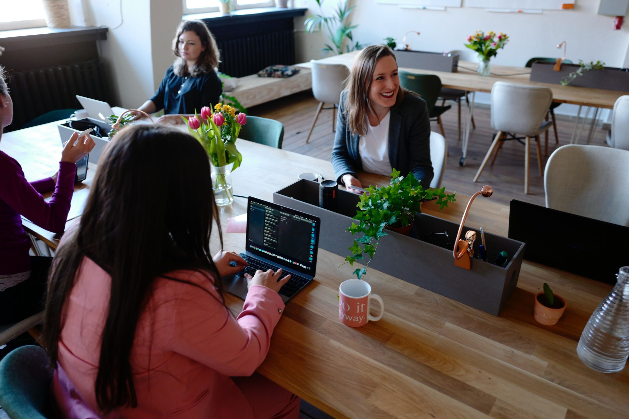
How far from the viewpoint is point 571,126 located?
525cm

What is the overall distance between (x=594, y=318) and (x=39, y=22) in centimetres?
473

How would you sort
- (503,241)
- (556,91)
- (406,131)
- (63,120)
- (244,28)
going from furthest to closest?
(244,28), (556,91), (63,120), (406,131), (503,241)

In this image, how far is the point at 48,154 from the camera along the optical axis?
2.27 m

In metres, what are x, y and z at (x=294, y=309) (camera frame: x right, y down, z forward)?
(-0.06, 0.28, 1.24)

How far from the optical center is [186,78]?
3.02 meters

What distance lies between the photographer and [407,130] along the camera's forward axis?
2.06 meters

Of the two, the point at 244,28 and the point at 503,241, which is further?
the point at 244,28

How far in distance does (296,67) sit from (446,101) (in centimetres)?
216

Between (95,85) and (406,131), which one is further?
(95,85)

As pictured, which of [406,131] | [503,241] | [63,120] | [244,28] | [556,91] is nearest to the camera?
[503,241]

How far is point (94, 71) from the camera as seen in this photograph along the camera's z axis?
4.11 meters

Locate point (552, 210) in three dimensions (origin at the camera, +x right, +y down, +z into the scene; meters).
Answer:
(0.68, 0.00, 1.26)

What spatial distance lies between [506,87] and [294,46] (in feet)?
13.6

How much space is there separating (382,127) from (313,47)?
5176 millimetres

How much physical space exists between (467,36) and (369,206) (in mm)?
5338

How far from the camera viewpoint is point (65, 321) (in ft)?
3.02

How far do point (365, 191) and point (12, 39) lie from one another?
3.60m

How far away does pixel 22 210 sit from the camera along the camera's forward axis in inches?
56.1

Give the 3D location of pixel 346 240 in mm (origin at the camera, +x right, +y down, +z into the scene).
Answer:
(102, 100, 1434)

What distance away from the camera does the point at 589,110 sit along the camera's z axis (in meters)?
4.55

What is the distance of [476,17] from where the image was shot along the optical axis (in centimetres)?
567

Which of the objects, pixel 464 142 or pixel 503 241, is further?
pixel 464 142
